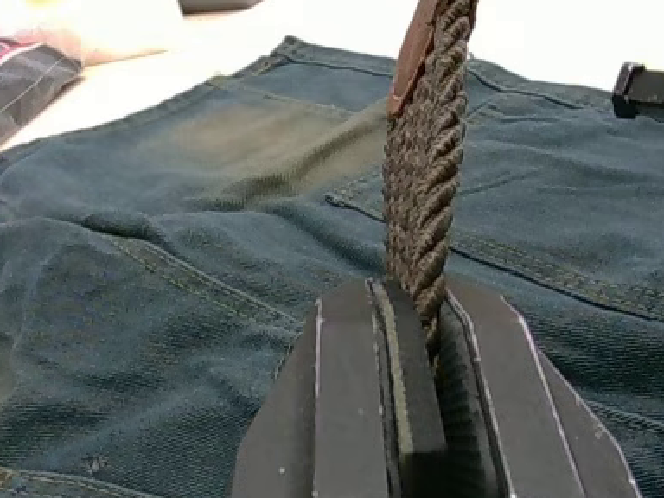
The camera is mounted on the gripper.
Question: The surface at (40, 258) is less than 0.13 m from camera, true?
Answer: No.

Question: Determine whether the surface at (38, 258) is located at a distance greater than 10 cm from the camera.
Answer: Yes.

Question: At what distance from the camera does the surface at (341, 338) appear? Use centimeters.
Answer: It's 7.1 cm away.

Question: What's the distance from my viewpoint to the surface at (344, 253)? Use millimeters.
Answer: About 284 mm.

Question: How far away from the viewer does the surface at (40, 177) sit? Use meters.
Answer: The camera is 0.404 m from the surface at (40, 177).

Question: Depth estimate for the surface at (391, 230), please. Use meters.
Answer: I'd estimate 0.096 m.

